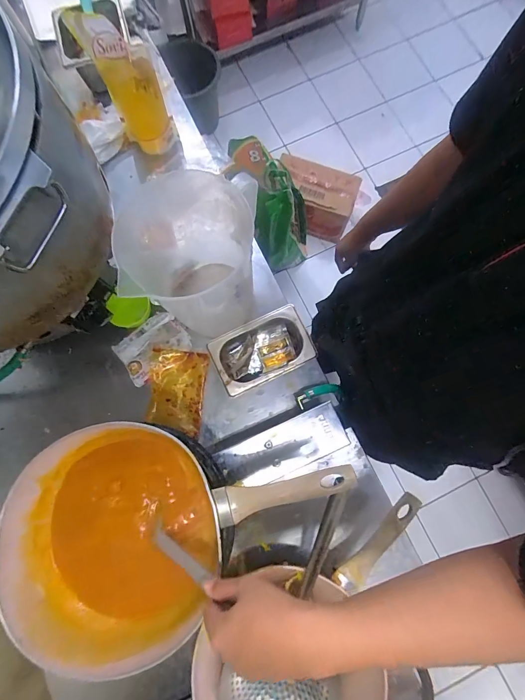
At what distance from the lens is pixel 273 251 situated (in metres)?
1.29

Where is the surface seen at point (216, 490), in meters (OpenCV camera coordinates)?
(-0.063, 0.194, 0.471)

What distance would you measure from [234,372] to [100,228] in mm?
335

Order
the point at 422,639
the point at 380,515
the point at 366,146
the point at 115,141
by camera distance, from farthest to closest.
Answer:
1. the point at 366,146
2. the point at 115,141
3. the point at 380,515
4. the point at 422,639

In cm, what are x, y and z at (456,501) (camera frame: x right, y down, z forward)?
(42.3, 33.2, 74.8)

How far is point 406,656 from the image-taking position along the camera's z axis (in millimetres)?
305

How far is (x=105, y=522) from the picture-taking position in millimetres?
504

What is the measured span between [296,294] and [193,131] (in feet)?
2.93

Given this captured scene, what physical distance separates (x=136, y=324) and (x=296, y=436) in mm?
379

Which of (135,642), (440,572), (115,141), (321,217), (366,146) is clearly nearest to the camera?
(440,572)

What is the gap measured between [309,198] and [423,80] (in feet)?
3.15

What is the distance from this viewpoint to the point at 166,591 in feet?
1.62

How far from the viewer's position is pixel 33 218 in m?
0.40

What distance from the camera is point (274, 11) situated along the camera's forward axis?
150.5cm

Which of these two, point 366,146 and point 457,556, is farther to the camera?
point 366,146

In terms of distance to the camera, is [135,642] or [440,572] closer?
[440,572]

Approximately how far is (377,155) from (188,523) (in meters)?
1.73

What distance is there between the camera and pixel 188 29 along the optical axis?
4.916 feet

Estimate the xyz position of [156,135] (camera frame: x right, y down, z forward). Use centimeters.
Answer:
(-23.5, -47.8, 76.0)

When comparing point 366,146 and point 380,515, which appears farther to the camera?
point 366,146

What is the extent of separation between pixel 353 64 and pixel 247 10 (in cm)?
53.4

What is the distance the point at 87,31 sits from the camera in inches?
21.60

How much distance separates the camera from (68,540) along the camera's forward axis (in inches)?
19.07
